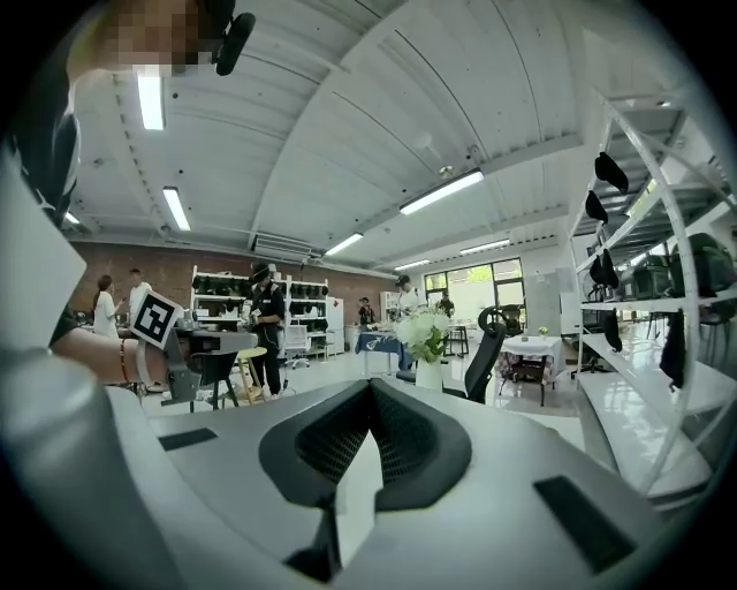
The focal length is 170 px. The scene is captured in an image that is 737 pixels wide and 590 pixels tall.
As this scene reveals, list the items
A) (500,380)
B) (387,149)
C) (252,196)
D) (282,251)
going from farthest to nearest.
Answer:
(282,251) → (252,196) → (500,380) → (387,149)

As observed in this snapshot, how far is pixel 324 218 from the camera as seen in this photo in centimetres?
313.1

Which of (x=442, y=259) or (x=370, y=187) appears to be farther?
(x=442, y=259)

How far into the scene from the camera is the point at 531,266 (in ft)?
11.901

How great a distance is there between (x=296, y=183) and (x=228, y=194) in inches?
45.70

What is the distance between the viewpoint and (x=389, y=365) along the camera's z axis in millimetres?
2859

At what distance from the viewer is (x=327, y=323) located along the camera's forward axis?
4.320 meters

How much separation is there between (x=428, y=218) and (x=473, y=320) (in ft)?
10.375

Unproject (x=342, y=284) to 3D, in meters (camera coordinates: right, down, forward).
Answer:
(-0.800, -0.313, 4.974)

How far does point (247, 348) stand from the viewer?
9.38 inches

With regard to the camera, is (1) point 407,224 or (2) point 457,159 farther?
(1) point 407,224

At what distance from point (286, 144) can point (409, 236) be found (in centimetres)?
325.5

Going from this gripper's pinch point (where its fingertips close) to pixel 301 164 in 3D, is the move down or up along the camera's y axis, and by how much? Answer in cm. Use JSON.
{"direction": "up", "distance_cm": 169.0}

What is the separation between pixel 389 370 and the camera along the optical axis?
9.318ft

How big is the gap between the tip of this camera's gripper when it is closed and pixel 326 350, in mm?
4278

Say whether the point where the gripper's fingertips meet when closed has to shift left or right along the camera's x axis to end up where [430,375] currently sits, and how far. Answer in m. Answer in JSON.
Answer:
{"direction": "right", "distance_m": 0.165}

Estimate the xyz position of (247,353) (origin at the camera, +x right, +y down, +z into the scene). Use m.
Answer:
(-1.164, 0.551, 1.401)

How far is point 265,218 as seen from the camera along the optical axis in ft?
9.475

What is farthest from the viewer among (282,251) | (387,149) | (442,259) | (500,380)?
(442,259)

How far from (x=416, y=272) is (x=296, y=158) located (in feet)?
13.444

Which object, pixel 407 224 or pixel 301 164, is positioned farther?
pixel 407 224

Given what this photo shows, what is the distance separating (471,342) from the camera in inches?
180.01

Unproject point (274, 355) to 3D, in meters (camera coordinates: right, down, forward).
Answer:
(-1.116, 0.708, 1.826)

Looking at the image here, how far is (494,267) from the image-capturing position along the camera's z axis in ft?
14.149

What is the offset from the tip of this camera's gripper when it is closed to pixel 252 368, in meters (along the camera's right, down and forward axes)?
(-1.271, 0.745, 1.497)

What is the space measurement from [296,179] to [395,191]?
4.826 ft

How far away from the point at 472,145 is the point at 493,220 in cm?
212.3
